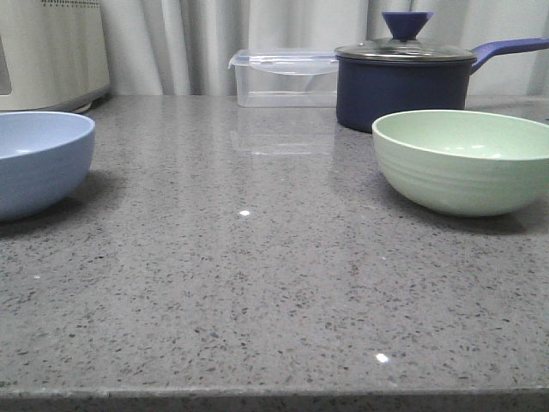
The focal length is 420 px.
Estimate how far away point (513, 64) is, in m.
0.747
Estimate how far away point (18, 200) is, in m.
0.269
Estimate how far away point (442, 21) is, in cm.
72.9
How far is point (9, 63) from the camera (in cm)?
48.3
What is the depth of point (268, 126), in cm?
65.8
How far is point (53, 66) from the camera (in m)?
0.517
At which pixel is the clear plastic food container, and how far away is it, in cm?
(293, 78), 81.6 cm
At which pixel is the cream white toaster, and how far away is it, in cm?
(56, 51), 52.2 cm
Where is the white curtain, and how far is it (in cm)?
(158, 47), 78.9 cm
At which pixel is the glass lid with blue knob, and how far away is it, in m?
(405, 45), 0.516 m
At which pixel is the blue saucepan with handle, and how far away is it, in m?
(392, 74), 0.473 m
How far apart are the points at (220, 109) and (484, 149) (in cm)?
52.4
